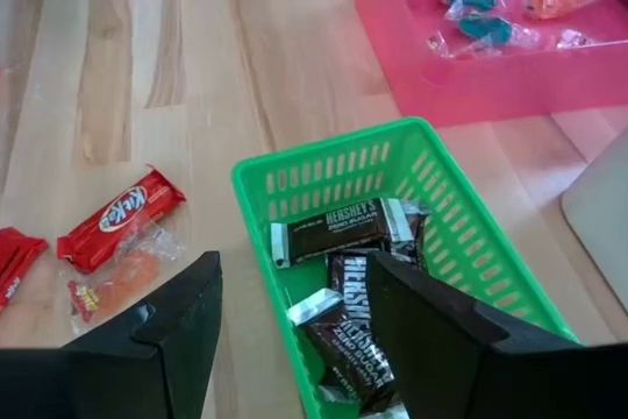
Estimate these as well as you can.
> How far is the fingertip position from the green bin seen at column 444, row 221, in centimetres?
My estimate: 12.9 centimetres.
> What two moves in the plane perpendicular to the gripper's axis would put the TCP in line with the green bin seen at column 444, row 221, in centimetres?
You'd move 8.5 centimetres right and 2.4 centimetres down.
